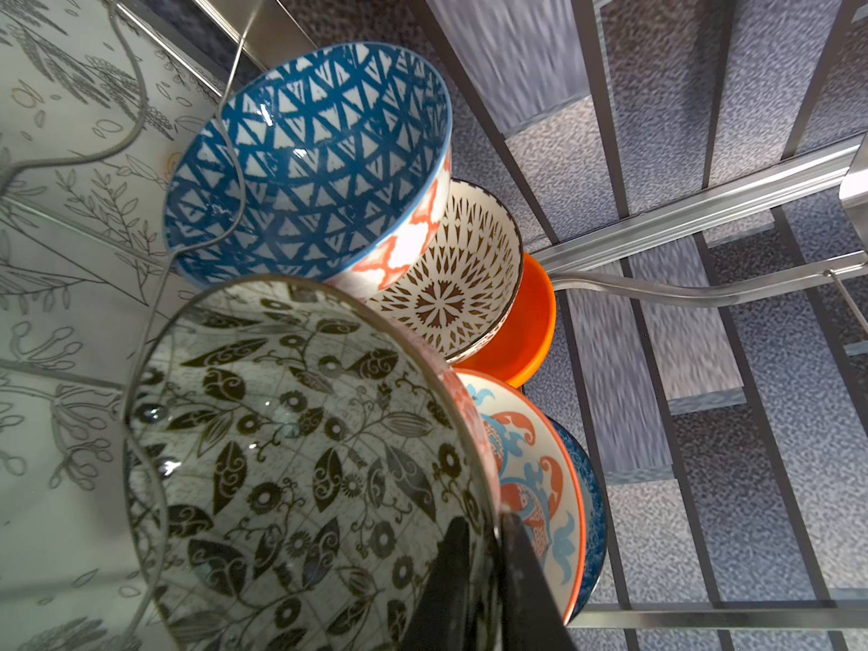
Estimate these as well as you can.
How far to the left or right of where the gripper is pointing is the orange bowl at pixel x=535, y=329?
A) 37 mm left
B) 37 mm right
=> B)
Straight-line distance, gripper fingertips to the blue triangle-patterned bowl at pixel x=340, y=123?
A) 180 mm
B) 450 mm
C) 285 mm
=> A)
From the fingertips, how far forward (along the gripper axis) is the orange bowl at pixel x=535, y=329?
A) 166 mm
B) 78 mm
=> A)
